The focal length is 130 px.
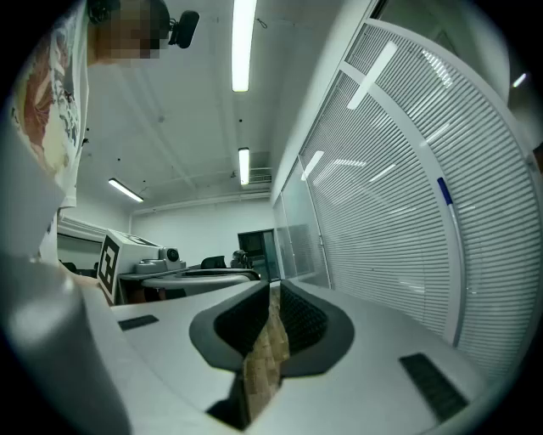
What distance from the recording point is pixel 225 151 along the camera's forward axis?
3.098 m

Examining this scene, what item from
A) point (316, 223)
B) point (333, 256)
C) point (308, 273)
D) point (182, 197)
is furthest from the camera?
point (182, 197)

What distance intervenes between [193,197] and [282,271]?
153.40 inches

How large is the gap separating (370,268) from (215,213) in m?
4.324

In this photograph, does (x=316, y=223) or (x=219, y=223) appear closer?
(x=316, y=223)

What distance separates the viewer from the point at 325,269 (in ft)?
5.176

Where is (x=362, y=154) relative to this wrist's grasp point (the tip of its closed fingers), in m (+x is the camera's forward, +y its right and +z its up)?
(0.712, 0.690, 0.559)

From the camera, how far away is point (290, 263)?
313.9 cm

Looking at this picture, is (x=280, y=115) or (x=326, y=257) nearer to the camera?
(x=326, y=257)

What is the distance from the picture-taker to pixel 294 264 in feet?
9.292

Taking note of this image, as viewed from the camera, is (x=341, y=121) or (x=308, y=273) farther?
(x=308, y=273)

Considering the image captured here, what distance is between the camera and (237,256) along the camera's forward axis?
2886 millimetres

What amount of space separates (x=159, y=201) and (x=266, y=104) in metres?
4.529

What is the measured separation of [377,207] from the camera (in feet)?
2.590

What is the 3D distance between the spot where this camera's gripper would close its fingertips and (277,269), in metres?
4.789

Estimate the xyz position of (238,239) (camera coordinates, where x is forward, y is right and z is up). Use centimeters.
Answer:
(423.2, -119.8, -66.0)

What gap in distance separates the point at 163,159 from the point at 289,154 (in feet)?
10.238

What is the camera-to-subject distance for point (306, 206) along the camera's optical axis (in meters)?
1.929

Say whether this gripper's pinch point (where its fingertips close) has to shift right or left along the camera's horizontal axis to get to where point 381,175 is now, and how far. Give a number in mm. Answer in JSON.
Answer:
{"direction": "right", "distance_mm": 743}

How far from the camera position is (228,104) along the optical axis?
6.603 feet

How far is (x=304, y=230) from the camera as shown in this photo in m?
2.134

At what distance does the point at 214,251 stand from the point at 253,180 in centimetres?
262.4

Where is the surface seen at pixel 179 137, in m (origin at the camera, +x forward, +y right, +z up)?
(2.246, -2.166, 1.883)

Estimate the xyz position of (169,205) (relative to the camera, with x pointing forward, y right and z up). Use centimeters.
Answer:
(363.7, -355.5, 49.0)

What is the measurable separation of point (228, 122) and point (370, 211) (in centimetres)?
313.7

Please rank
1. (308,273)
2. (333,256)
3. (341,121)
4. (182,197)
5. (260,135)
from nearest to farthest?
(341,121) < (333,256) < (308,273) < (260,135) < (182,197)

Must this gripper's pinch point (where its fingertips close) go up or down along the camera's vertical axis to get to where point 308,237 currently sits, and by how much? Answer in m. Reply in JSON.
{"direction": "down", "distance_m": 0.232}
